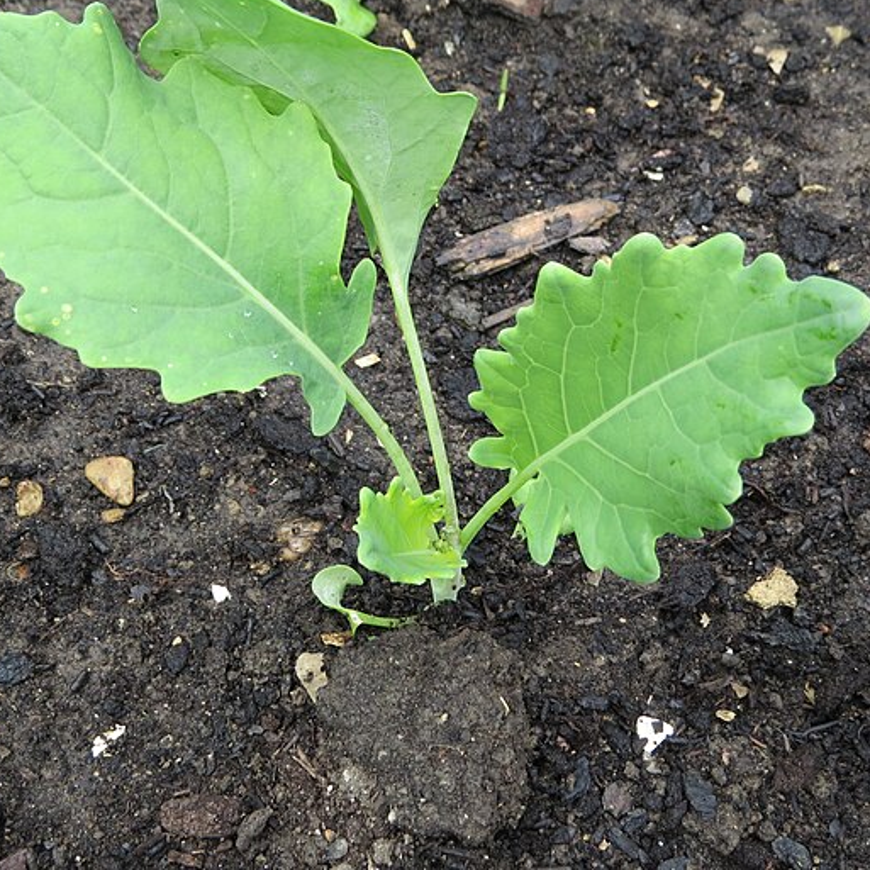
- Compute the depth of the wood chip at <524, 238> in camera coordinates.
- 0.347 m.
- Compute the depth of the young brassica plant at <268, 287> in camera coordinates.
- 0.275 m.
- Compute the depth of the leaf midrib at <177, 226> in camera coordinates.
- 0.267 m.
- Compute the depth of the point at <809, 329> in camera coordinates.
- 0.234 m.
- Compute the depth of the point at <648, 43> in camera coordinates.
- 0.376 m.
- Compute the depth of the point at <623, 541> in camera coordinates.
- 0.252 m.
